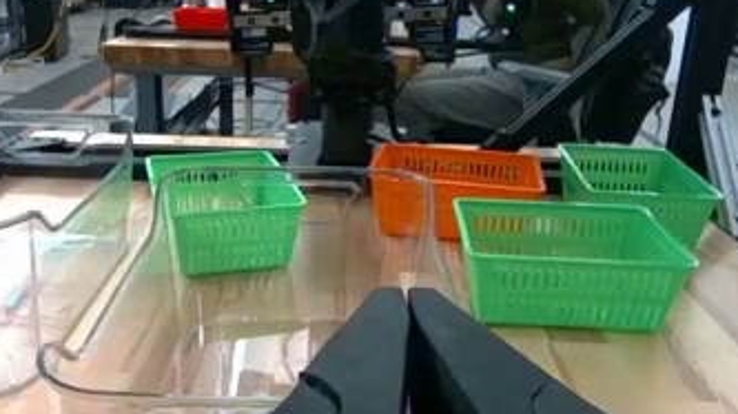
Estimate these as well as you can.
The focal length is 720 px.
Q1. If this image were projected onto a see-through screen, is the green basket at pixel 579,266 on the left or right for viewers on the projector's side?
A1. right

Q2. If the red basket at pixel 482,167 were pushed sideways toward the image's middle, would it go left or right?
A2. left

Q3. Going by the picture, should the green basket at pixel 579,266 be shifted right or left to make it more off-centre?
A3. right

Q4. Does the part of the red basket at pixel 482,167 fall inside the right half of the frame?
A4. yes

